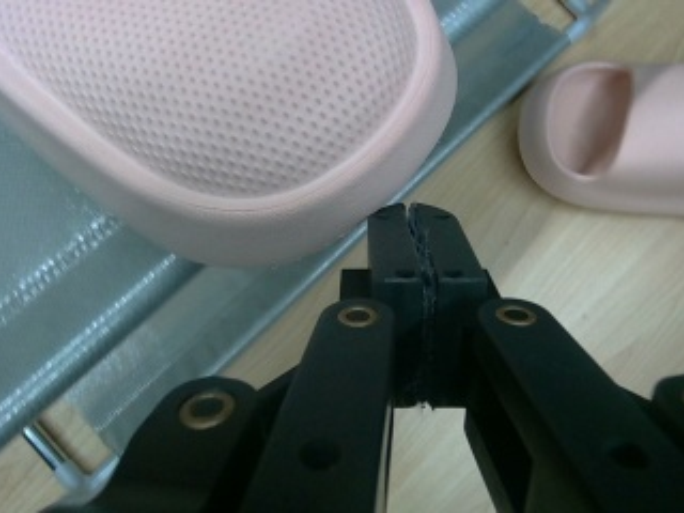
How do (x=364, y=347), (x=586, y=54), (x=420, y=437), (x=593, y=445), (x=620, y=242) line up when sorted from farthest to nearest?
(x=586, y=54) → (x=620, y=242) → (x=420, y=437) → (x=364, y=347) → (x=593, y=445)

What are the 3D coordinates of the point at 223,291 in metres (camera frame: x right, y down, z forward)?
(-0.076, 0.023, 0.309)

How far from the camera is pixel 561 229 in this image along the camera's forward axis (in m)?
0.319

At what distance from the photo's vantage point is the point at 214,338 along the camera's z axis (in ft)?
1.000

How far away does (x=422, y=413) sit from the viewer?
30.0 centimetres

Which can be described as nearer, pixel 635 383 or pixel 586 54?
pixel 635 383

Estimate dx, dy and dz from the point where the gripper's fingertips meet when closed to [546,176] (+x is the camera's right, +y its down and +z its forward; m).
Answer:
(0.124, -0.049, 0.195)

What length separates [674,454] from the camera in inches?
1.88

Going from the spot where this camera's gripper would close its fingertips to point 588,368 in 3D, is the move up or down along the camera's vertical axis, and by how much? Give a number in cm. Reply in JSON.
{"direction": "down", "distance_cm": 2.0}

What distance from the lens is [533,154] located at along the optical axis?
11.79 inches

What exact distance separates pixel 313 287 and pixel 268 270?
1.24 inches

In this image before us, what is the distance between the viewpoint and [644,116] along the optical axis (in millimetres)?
269

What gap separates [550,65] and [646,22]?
3.62 inches

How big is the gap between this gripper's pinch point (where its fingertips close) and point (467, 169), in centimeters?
24.0

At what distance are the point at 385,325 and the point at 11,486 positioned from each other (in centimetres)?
32.7

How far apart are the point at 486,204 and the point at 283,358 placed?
175 mm

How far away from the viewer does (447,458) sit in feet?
0.969

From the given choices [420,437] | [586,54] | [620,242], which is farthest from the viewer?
[586,54]

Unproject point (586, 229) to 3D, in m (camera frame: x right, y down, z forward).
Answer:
(0.176, -0.019, 0.319)

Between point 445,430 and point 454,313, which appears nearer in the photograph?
point 454,313

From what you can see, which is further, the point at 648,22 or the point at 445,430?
the point at 648,22

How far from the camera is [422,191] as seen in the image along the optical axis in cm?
32.5

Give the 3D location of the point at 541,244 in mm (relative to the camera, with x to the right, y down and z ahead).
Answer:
(141, -8, 318)

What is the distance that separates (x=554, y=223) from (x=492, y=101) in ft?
0.327

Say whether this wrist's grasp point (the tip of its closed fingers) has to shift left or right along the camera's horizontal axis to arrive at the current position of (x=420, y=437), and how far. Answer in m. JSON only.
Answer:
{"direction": "right", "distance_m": 0.038}

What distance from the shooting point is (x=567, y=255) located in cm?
31.6

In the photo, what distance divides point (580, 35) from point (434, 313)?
1.149 feet
